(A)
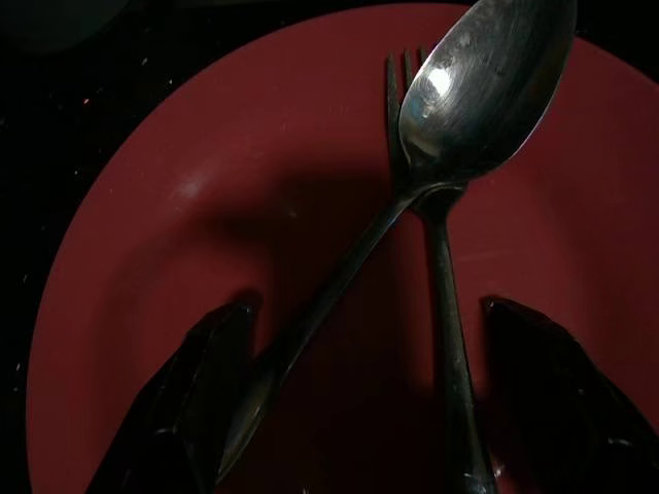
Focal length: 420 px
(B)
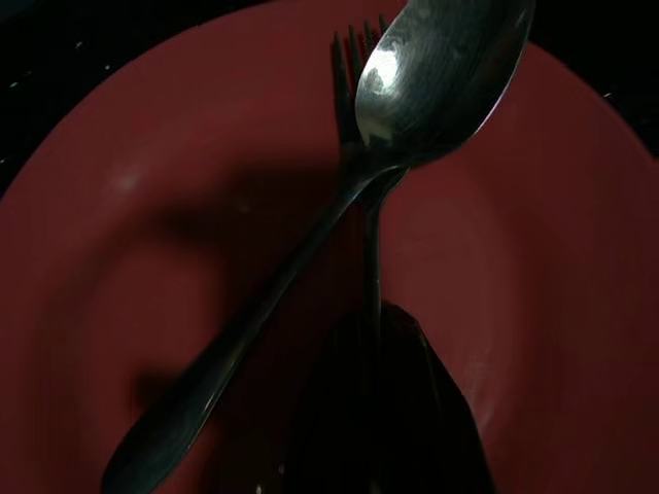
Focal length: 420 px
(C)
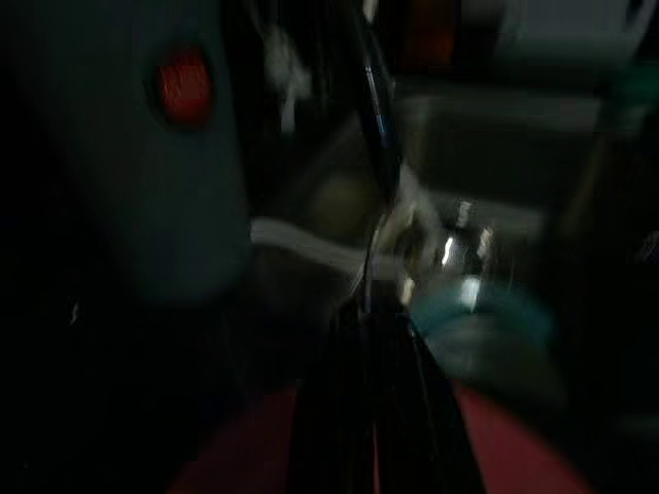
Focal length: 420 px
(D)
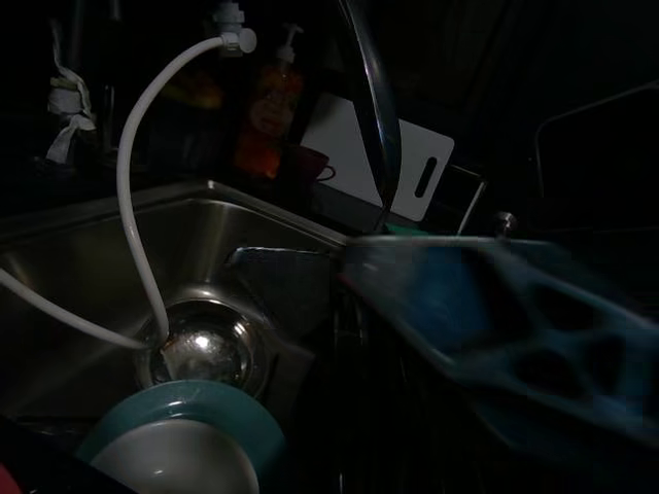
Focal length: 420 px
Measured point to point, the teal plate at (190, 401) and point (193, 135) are 15 inches apart.
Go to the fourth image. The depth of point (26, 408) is 16 inches.
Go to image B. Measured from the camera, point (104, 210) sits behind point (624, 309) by 1 inch.
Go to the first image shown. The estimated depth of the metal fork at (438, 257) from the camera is 4 inches.
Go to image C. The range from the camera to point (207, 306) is 12 inches.
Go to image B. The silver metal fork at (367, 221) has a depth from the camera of 4 inches.
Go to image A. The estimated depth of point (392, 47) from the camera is 5 inches.
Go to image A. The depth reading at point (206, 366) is 3 inches.
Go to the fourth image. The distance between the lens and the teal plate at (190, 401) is 16 inches.
